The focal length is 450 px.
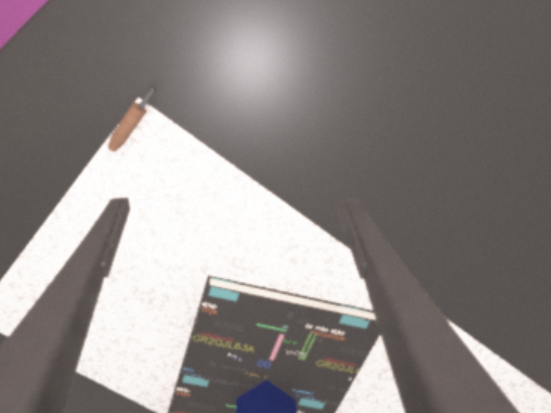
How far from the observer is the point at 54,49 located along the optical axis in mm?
217

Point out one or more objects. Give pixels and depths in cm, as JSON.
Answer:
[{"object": "book", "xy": [257, 351], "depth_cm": 33.6}, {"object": "plug", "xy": [129, 122], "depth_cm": 23.3}]

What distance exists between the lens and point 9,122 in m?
0.238

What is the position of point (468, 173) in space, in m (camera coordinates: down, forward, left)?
(-0.021, 0.274, -0.110)

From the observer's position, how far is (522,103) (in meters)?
0.251

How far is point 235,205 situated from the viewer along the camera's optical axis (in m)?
0.277

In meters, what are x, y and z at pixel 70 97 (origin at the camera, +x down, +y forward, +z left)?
(-0.060, 0.232, 0.113)

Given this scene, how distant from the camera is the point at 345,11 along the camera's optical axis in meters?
0.217

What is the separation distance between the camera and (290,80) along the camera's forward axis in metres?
0.235

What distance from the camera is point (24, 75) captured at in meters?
0.224

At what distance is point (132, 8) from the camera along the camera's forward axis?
208mm
